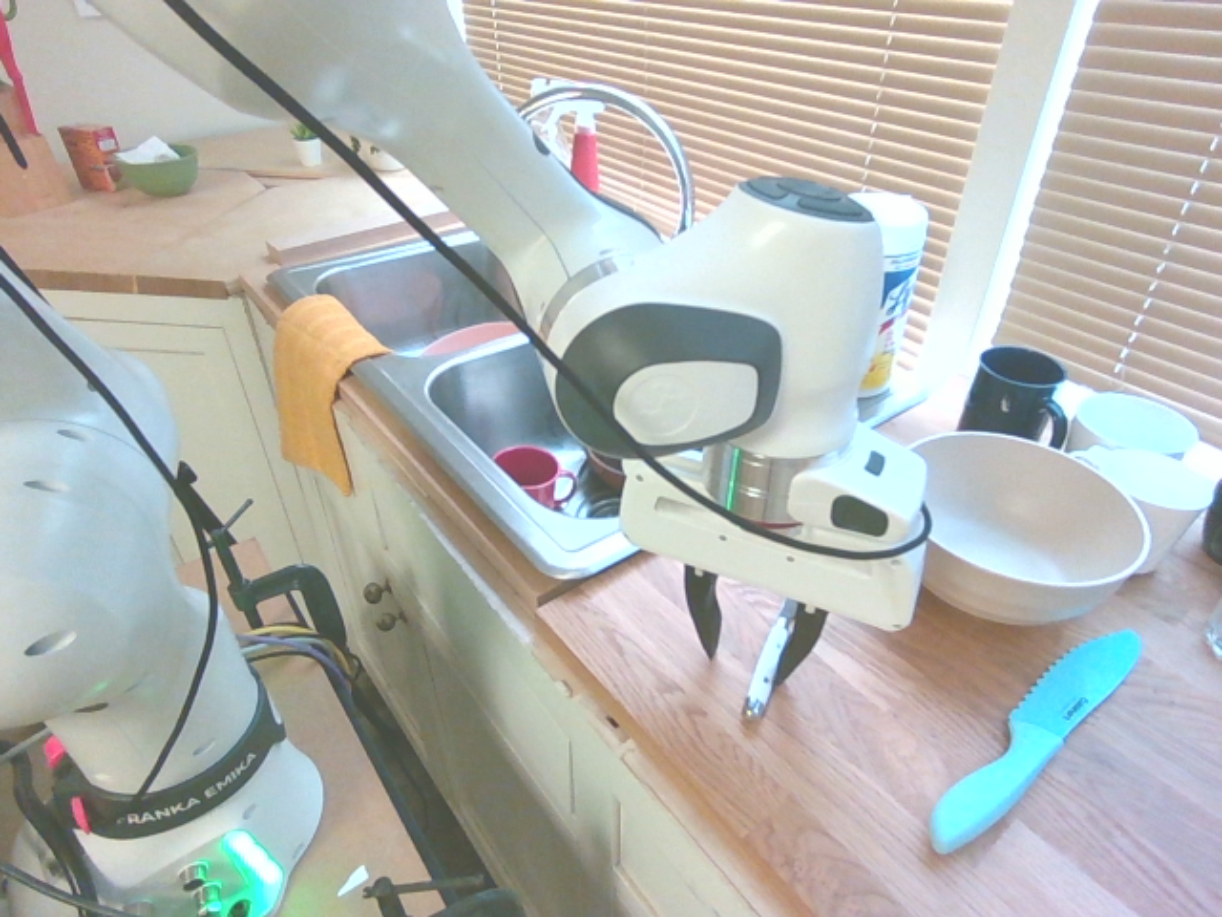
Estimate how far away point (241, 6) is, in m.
0.236
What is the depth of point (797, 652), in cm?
51.7
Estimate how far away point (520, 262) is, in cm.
43.2
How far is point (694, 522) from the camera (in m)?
0.492
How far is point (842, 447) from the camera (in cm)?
41.3
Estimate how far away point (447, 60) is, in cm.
33.7
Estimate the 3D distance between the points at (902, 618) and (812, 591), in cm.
5.4
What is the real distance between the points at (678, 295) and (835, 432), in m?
0.123
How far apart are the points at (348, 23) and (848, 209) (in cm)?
22.0
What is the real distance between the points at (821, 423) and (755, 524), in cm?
8.2
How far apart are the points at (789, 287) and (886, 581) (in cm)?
19.3
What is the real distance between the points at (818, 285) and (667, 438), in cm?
10.0
